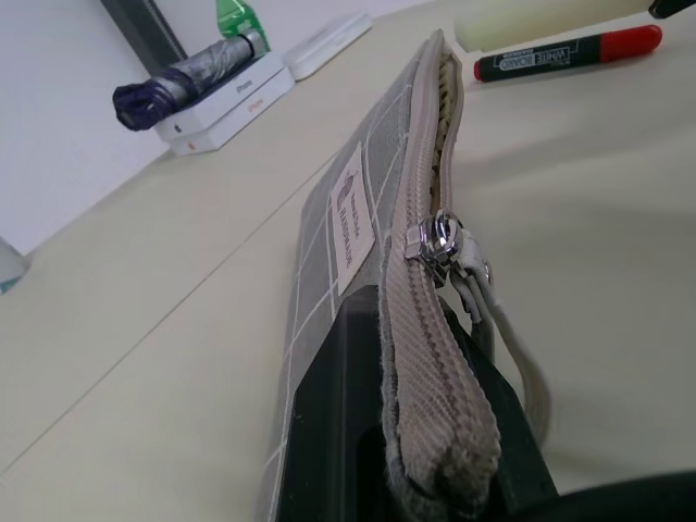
**Question:** Tell me the distance between the camera and the spot at pixel (129, 40). I need it in millimeters.
**Answer:** 814

**Question:** Can you tell how far the spot at pixel (251, 380) is from the camera? I need it in millimeters.
**Answer:** 186

**Question:** I'd like to know how much farther the spot at pixel (505, 64) is than the spot at pixel (421, 324) from where the camera is. I need it in millimeters.
**Answer:** 244

**Question:** Tell me how far into the scene the spot at pixel (672, 54) sits, measured from the camera. I need it in millimeters.
**Answer:** 244

